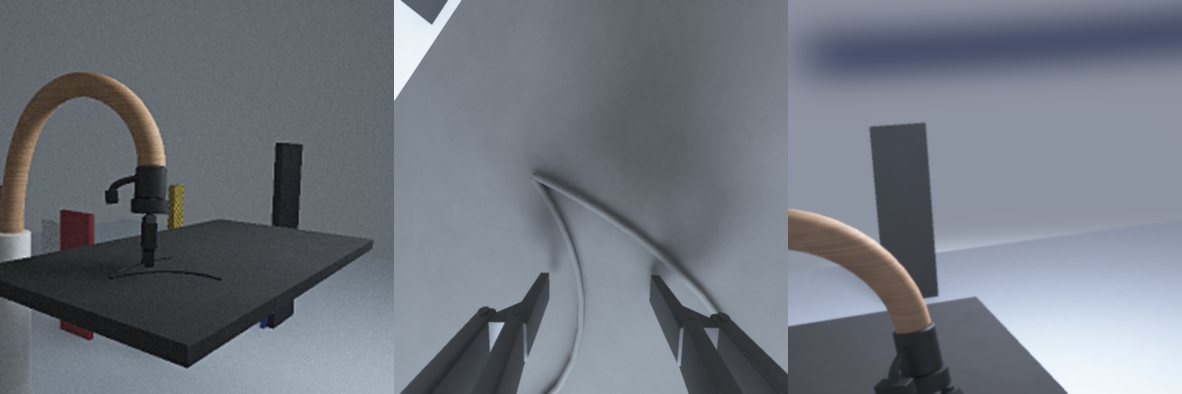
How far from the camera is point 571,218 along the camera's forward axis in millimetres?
137

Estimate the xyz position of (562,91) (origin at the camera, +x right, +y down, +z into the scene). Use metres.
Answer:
(-0.019, -0.072, 0.130)

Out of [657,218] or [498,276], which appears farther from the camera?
[498,276]

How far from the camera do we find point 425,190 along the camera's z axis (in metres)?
0.160

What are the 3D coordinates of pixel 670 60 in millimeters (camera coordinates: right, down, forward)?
(48, -83, 116)

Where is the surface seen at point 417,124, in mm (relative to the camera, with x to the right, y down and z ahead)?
(-141, -58, 156)

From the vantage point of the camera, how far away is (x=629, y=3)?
118mm

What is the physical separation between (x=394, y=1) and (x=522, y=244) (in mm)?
1981

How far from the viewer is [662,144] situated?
0.396ft

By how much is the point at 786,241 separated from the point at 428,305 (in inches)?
10.71

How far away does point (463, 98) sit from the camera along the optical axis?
146 mm

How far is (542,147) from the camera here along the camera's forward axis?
13.6 centimetres

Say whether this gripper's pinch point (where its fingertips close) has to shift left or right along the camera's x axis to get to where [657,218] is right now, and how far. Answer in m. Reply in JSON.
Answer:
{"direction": "right", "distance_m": 0.038}

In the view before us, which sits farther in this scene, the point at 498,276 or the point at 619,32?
the point at 498,276

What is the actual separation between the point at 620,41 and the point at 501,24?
0.086m

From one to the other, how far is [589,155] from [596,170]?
0.012 meters

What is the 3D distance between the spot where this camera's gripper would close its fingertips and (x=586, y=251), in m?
0.025

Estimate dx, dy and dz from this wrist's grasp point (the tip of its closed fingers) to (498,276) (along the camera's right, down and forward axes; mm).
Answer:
(-79, 4, 27)

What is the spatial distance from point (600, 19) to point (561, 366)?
0.809 feet

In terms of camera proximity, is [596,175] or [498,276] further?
[498,276]

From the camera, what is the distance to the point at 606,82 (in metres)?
0.124

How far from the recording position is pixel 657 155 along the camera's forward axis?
0.400ft

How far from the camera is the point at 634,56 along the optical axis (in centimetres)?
12.0

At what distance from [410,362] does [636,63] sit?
31.4 cm
